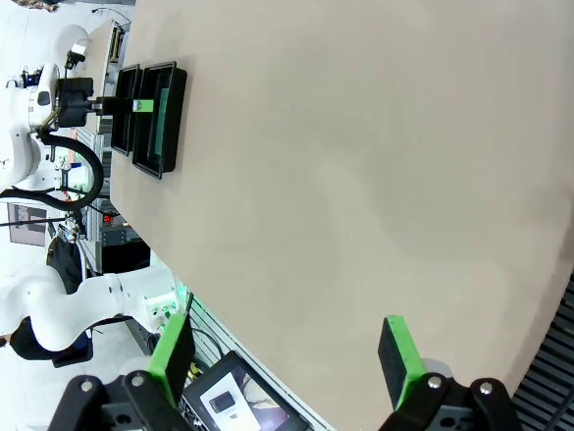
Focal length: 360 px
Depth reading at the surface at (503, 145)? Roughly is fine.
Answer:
It's about 8 inches away.
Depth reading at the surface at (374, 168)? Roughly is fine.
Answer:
It's about 11 inches away.
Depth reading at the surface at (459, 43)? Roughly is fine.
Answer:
It's about 9 inches away.
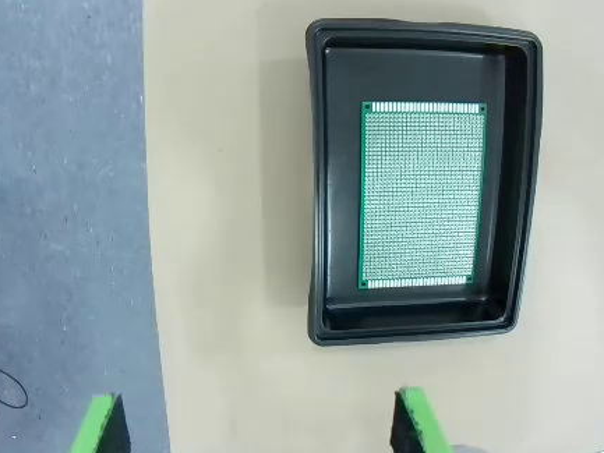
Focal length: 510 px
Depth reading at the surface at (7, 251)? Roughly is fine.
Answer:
It's about 47 inches away.
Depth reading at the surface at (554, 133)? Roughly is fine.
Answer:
It's about 12 inches away.
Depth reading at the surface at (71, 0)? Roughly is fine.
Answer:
It's about 40 inches away.
